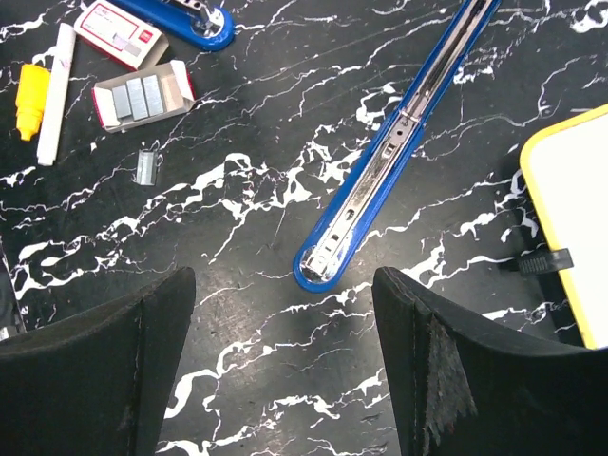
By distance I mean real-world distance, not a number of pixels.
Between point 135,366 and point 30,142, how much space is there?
0.309 metres

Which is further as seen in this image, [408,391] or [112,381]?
[408,391]

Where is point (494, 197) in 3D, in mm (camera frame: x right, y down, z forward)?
(146, -27, 287)

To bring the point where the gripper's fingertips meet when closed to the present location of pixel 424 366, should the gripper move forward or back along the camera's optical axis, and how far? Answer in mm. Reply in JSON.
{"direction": "back", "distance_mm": 56}

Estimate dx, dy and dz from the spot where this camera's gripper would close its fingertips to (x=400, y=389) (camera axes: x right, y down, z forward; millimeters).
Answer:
(37, 32, -36)

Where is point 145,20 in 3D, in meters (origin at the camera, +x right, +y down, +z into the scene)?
(-0.136, -0.180, 0.316)

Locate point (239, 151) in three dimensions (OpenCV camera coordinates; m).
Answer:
(-0.052, -0.065, 0.302)

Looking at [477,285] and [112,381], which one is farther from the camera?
[477,285]

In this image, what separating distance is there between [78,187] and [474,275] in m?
0.323

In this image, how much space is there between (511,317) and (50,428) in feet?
0.953

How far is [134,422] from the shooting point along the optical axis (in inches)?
3.66

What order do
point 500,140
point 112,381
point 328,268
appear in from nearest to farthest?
point 112,381, point 328,268, point 500,140

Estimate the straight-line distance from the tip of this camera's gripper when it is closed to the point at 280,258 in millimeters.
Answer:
140

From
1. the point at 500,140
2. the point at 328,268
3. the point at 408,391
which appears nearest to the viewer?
the point at 408,391

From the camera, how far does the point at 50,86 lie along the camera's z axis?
307 mm

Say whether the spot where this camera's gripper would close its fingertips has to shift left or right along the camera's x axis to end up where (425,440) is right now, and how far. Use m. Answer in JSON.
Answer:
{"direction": "right", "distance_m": 0.038}

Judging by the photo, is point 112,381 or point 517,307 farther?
point 517,307

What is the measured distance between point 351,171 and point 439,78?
94 mm

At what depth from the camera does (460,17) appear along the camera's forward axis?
0.279m

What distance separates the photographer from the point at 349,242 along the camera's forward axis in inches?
10.69

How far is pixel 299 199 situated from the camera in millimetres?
294

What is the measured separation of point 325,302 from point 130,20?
278 mm

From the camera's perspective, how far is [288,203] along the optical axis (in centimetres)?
29.4

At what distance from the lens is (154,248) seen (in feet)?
0.969

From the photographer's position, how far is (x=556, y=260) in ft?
0.788

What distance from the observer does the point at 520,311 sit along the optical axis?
0.275 m

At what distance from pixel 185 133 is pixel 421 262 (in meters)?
0.215
